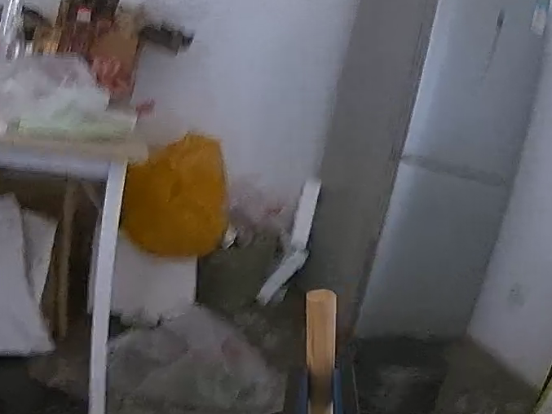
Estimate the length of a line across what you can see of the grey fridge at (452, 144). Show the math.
True span: about 81.5 cm
Opposite edges: (332, 119), (519, 159)
Span in pixels = sqrt((519 - 332)^2 + (159 - 119)^2) = 191 px
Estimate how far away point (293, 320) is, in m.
2.03
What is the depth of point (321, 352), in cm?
12.4
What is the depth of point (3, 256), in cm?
119.1
